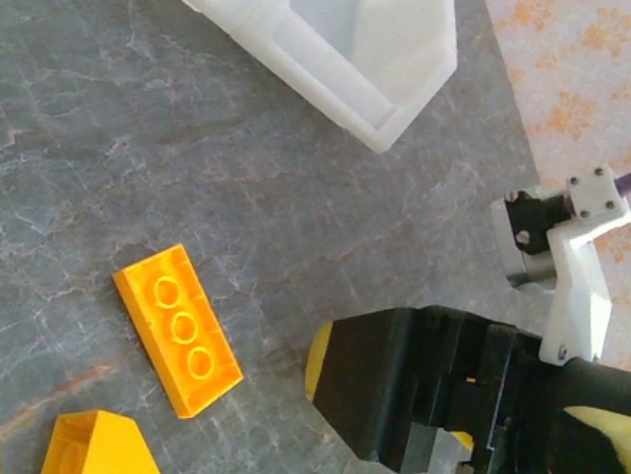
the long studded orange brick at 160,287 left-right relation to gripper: Left.
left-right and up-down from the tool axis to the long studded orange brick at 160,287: Left by 0.04 meters, down by 0.05 meters.
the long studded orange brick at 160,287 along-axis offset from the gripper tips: 0.13 meters.
